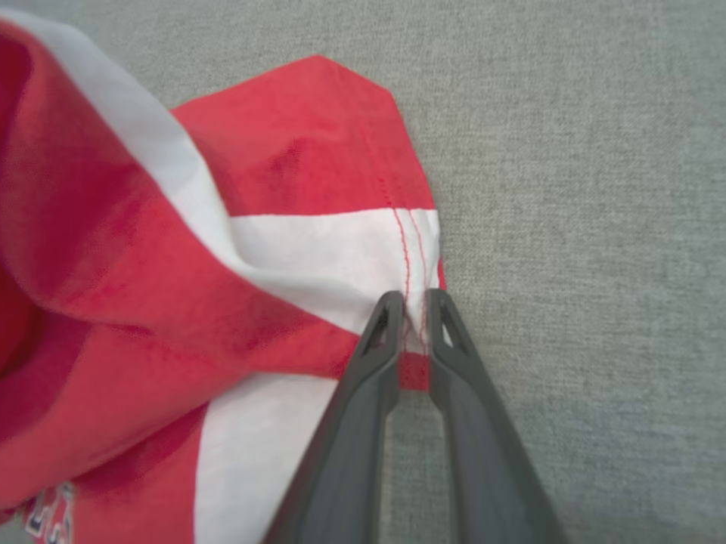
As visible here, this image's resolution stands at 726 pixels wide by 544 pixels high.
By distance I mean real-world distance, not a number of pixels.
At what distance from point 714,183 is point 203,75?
19.3cm

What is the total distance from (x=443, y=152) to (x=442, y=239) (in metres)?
0.030

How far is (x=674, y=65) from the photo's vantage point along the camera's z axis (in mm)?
105

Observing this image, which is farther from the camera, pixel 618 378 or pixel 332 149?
pixel 332 149

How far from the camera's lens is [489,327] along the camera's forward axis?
100 mm

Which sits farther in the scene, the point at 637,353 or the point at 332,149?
the point at 332,149

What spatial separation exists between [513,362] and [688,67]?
0.356 ft

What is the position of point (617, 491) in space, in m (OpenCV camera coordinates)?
(0.060, 0.053, 0.082)

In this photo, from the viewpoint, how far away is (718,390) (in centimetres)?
8.0

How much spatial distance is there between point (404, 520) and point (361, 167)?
99 millimetres

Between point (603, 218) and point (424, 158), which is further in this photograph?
point (424, 158)

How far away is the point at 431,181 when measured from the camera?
0.117 metres

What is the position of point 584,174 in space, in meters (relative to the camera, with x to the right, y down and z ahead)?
(0.065, -0.029, 0.103)

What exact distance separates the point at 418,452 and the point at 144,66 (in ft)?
0.681

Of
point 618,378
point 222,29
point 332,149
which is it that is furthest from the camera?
point 222,29

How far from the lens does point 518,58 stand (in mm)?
122

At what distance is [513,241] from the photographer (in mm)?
104

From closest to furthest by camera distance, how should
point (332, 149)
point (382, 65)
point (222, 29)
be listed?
point (332, 149) < point (382, 65) < point (222, 29)

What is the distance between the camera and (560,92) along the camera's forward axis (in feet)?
0.371

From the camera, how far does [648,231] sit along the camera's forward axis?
94mm

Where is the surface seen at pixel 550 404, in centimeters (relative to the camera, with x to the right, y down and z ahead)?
(4.8, 3.4, 9.0)

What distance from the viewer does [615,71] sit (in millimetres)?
110

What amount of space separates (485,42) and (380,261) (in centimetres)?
9.1
